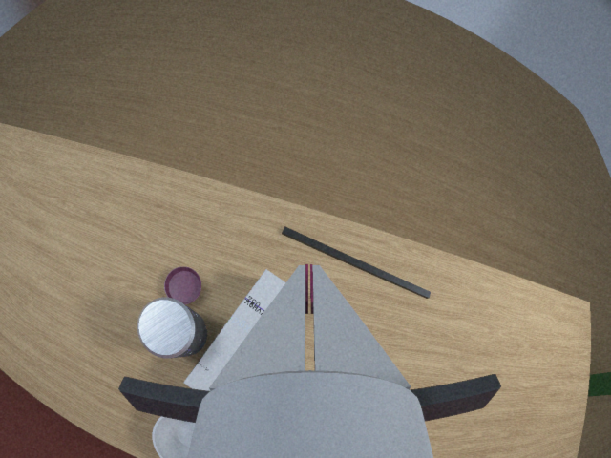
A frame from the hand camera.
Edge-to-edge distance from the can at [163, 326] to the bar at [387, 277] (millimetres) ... 190
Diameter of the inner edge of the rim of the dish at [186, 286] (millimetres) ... 58
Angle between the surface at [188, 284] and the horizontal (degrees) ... 0
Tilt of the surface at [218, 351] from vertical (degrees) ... 90
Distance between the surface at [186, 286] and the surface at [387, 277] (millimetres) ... 333
